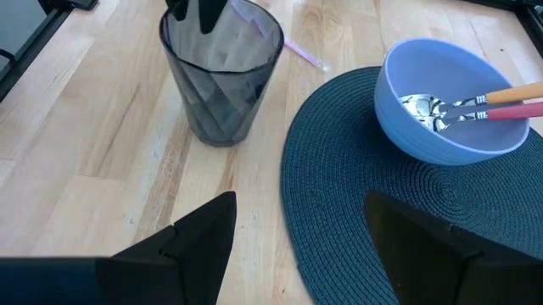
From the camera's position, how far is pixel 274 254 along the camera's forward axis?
23.7 cm

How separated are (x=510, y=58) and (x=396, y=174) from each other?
365 millimetres

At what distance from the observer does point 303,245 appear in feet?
0.80

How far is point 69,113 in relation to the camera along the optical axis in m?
0.27

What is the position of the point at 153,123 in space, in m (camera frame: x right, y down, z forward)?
(-0.122, -0.031, 0.280)

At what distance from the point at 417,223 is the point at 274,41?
0.18 metres

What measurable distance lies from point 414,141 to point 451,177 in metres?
0.10

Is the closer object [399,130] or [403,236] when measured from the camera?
[403,236]

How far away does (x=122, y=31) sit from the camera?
0.34 m

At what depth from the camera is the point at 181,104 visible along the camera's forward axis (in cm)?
29.8

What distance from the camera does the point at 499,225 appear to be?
0.943 feet

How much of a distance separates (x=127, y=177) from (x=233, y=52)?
0.15 m

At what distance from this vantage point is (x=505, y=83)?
0.29 meters

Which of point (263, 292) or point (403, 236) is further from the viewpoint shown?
point (263, 292)

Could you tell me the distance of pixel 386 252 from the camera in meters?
0.09

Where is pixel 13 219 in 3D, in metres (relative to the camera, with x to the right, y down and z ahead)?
(-0.206, 0.052, 0.215)

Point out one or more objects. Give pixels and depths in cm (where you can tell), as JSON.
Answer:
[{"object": "light blue bowl", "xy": [424, 140], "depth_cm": 24.5}, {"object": "clear faceted glass", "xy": [222, 77]}, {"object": "round dark placemat", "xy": [361, 194]}]

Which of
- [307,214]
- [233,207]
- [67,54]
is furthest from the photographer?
[67,54]
